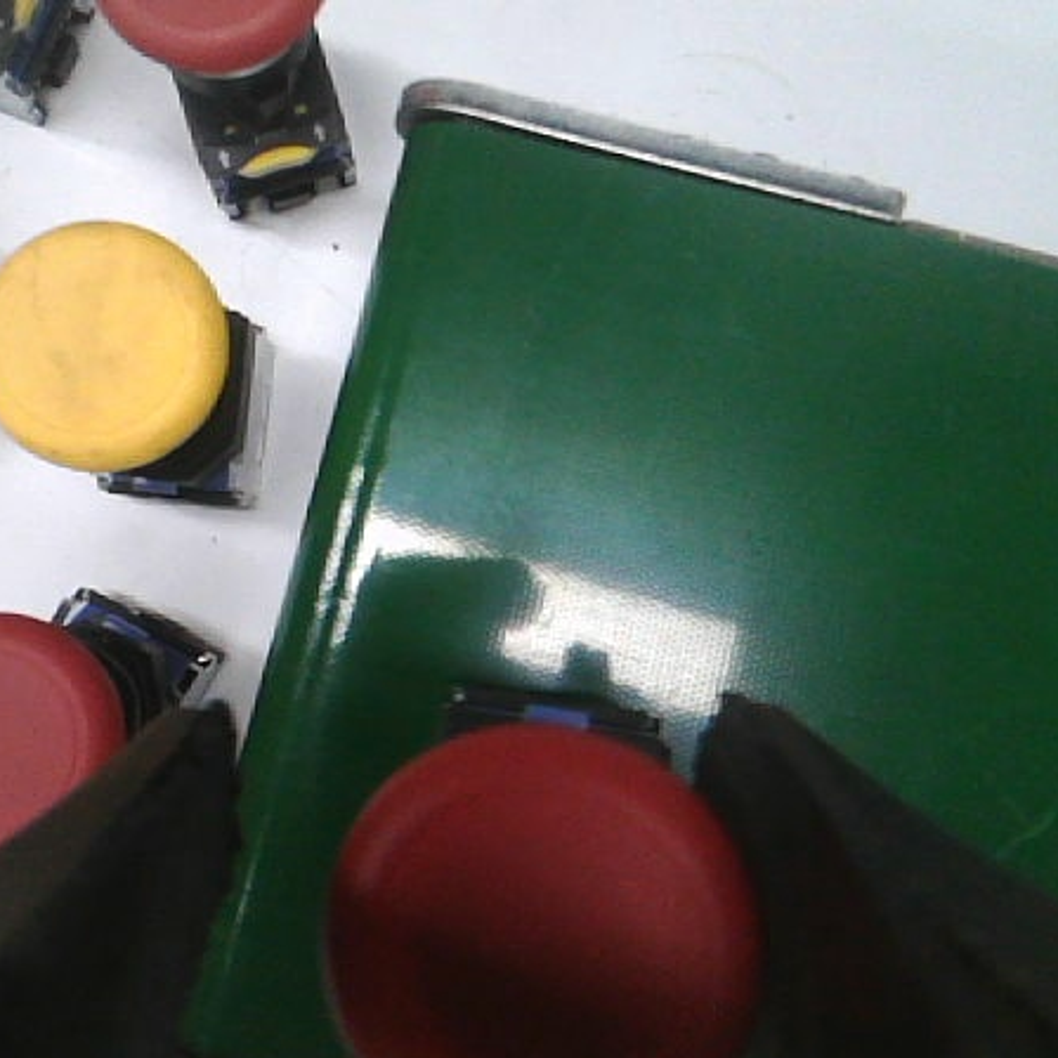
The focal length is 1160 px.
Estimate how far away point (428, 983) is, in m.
0.10
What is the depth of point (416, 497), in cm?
17.8
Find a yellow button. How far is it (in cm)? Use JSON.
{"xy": [98, 341], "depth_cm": 17.3}
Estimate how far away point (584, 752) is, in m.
0.10
